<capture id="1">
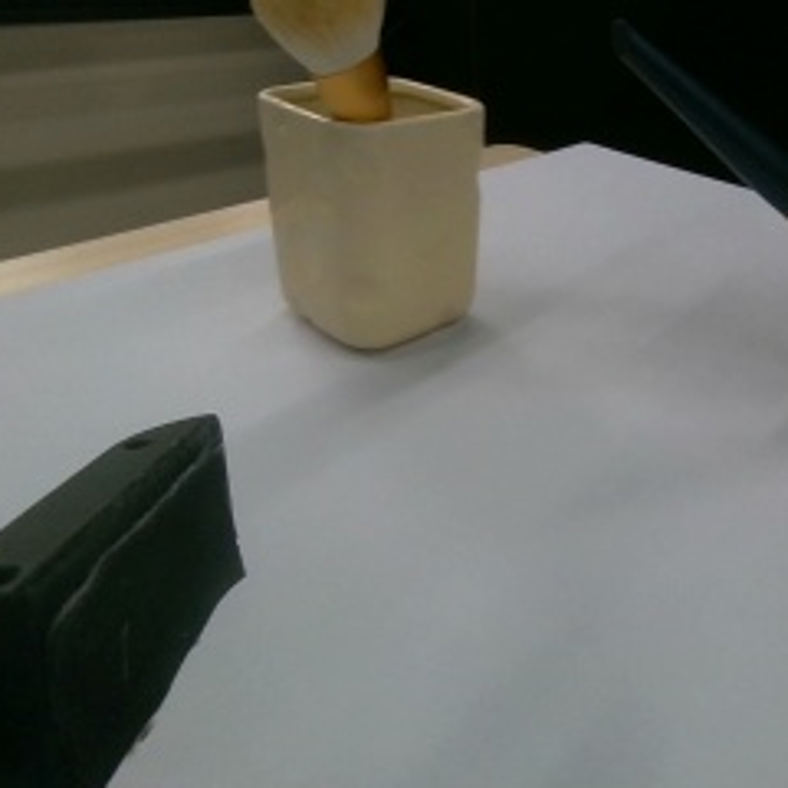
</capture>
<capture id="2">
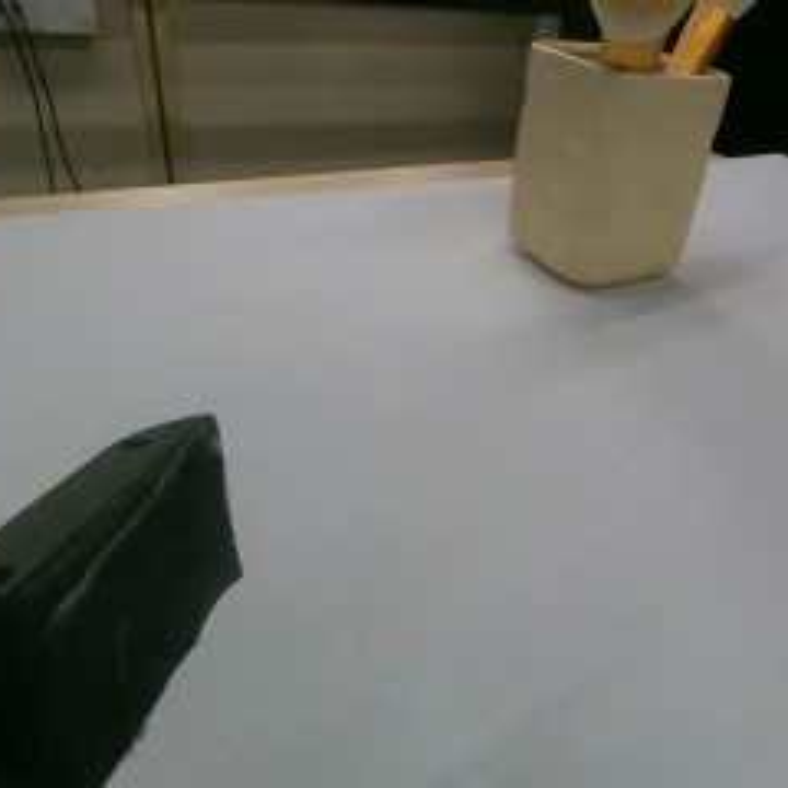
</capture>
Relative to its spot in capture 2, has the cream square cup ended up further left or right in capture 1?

Left

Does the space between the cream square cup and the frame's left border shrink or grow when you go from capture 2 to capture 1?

Shrink

